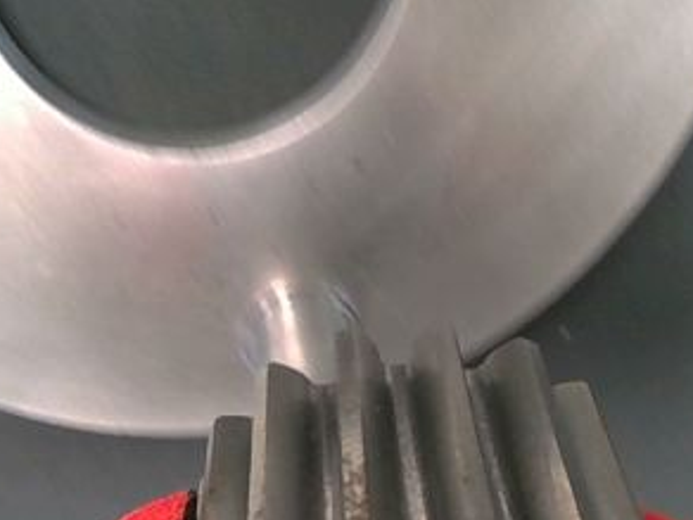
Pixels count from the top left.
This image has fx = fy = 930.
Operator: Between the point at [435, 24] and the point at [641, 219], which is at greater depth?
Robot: The point at [641, 219]
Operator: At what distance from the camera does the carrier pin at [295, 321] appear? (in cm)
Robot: 12.4 centimetres
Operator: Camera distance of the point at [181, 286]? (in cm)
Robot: 12.5 centimetres
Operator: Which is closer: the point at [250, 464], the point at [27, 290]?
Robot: The point at [250, 464]
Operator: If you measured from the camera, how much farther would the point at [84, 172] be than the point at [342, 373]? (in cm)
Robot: 3.5 centimetres
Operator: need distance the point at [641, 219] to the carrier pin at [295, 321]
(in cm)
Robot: 5.3 centimetres
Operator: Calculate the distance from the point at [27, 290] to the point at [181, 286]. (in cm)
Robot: 2.0 centimetres
